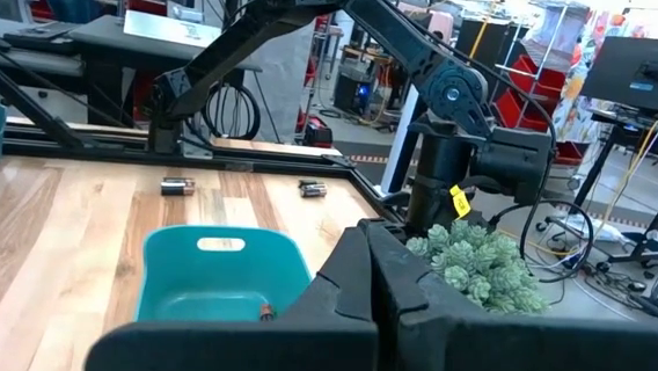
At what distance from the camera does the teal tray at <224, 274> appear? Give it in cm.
39.7 centimeters
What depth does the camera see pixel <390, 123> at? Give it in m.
4.922 meters
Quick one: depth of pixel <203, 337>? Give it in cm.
3.5 centimeters
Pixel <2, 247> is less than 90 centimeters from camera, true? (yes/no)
Yes
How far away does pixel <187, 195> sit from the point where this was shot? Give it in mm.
584 millimeters
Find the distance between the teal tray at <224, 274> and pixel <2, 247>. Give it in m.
0.242 meters
